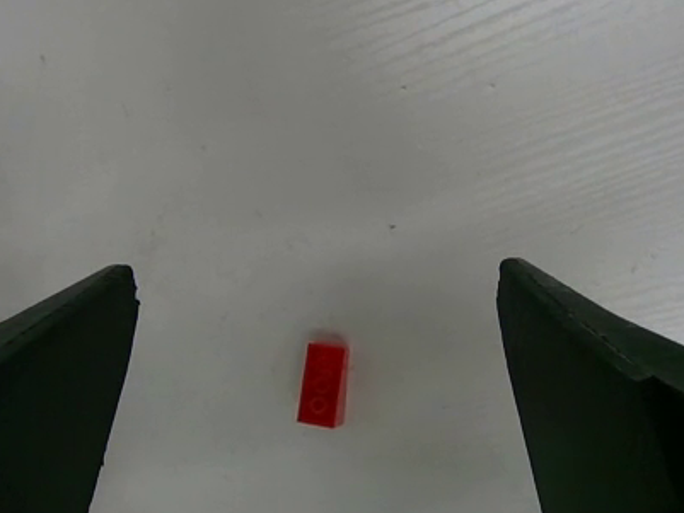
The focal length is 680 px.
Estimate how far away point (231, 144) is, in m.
0.283
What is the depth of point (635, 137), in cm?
24.6
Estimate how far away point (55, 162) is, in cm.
30.3
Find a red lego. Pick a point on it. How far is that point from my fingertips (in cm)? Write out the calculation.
Where the fingertips would meet: pixel (315, 276), depth ≈ 14.9 cm
Red lego: pixel (326, 358), depth ≈ 27.4 cm
Forward = object depth - fingertip depth = 27.4 - 14.9 = 12.5 cm
Right of the fingertips ≈ 0.0 cm
Down from the fingertips ≈ 5.0 cm
Distance = sqrt(forward^2 + right^2 + down^2) = sqrt(12.5^2 + 0.0^2 + 5.0^2) = 13.5 cm
